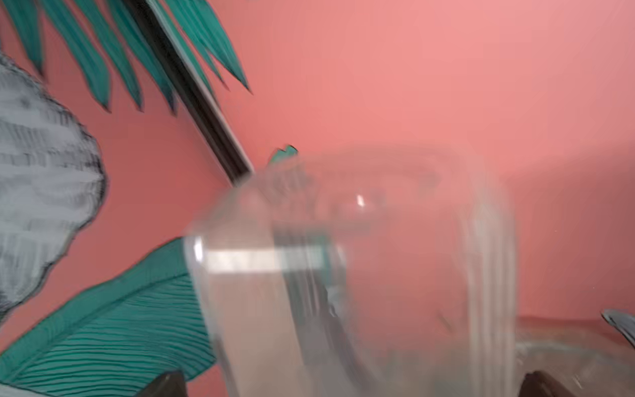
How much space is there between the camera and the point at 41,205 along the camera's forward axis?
501mm

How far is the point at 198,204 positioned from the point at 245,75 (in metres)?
0.224

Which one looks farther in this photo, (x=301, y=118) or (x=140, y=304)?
(x=140, y=304)

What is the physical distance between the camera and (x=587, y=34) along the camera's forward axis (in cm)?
19.4

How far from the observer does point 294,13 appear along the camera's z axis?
1.231 feet

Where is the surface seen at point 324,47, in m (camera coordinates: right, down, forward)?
(0.009, -0.152, 0.365)

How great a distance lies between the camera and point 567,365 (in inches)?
9.88

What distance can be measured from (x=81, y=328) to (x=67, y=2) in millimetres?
465

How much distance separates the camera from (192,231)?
580mm

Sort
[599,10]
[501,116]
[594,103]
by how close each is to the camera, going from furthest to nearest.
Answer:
[501,116] → [594,103] → [599,10]

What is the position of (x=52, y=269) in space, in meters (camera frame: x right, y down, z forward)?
(-0.351, 0.088, 0.492)

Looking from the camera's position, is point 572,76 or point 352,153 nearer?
point 572,76

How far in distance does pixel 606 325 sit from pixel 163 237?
572 mm

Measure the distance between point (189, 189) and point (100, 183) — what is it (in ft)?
0.402

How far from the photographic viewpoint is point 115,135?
0.562 metres

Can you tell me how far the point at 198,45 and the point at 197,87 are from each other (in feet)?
0.250

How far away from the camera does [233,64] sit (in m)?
0.508

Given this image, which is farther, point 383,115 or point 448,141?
point 383,115

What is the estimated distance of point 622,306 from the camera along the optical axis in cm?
24.8

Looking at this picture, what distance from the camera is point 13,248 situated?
0.479 metres

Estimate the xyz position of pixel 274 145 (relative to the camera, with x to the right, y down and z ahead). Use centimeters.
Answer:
(-6.2, -7.6, 52.9)

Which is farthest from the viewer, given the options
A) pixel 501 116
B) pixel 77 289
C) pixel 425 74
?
pixel 77 289

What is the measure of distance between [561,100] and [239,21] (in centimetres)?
38.7
